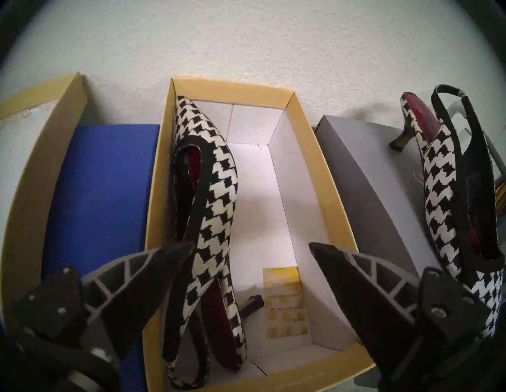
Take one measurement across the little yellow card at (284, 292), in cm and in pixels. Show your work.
Actual size ≈ 7.1 cm
Endpoints: (283, 267), (288, 337)
Size in pixels = √((288 - 283)² + (337 - 267)²) = 70 px
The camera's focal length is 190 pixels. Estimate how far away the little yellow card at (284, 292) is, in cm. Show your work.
Distance = focal length · actual size / size in pixels = 190 · 7.1 / 70 = 19.3 cm
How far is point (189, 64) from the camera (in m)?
0.189
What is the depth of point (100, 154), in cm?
14.9
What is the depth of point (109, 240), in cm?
11.2
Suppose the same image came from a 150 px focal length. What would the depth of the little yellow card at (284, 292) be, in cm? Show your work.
Distance = focal length · actual size / size in pixels = 150 · 7.1 / 70 = 15.2 cm
